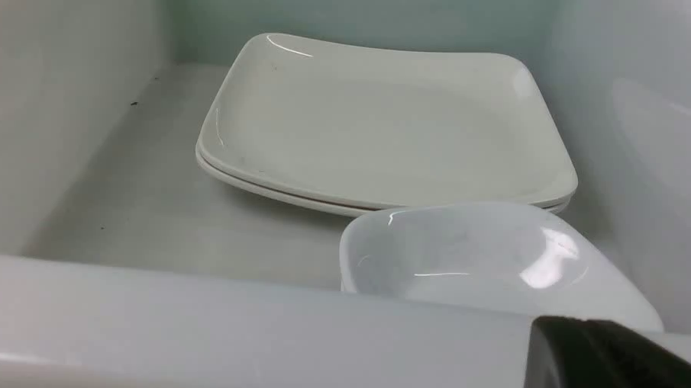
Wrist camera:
Comparing how far the spot at pixel <372, 0> and the spot at pixel <660, 369> are from the camera, the farther is the spot at pixel <372, 0>.
A straight line from the spot at pixel <77, 126> to the spot at pixel <515, 114> would be 31 cm long.
Out of the spot at pixel <77, 126> and the spot at pixel <515, 114>, closest to the camera is the spot at pixel <77, 126>.
The z-distance from the camera to the spot at pixel <119, 133> is 49 cm.
Between the spot at pixel <99, 74> and the spot at pixel <602, 334>, the nearer to the camera turns out to be the spot at pixel <602, 334>.
